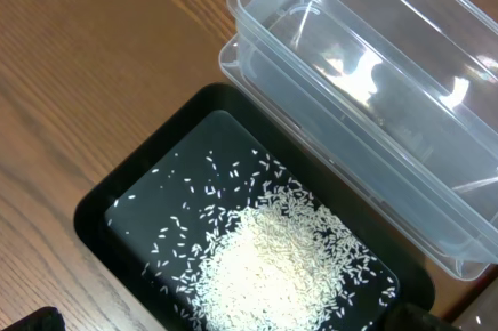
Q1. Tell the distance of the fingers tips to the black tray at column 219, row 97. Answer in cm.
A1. 29.3cm

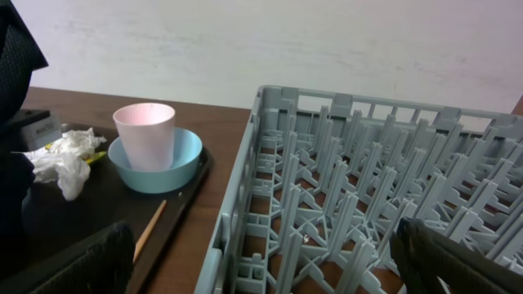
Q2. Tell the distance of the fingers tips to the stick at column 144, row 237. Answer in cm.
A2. 22.9cm

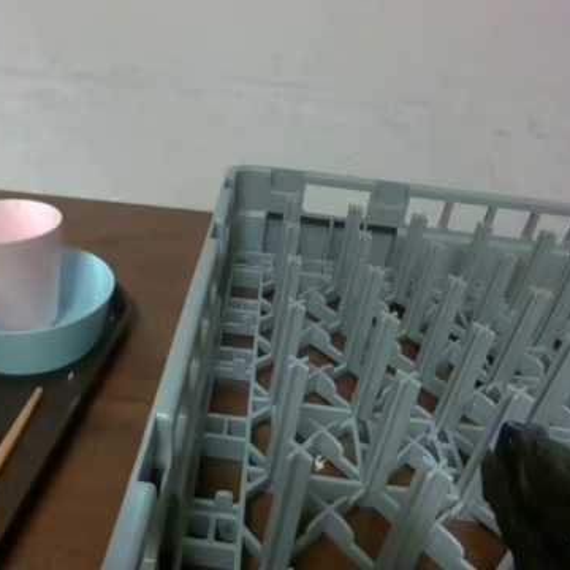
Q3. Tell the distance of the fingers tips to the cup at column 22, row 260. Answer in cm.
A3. 26.4cm

